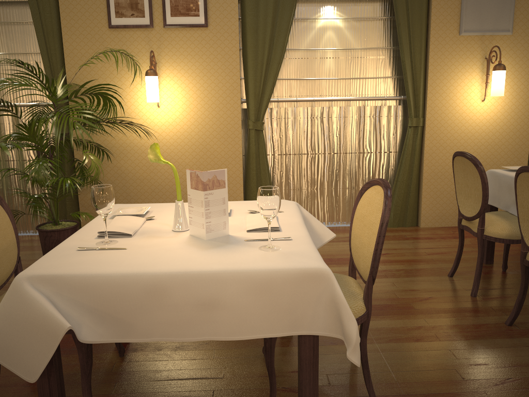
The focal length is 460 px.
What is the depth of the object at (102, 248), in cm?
172.2
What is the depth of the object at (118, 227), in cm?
200.4
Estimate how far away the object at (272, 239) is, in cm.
180.0
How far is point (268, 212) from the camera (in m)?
1.633
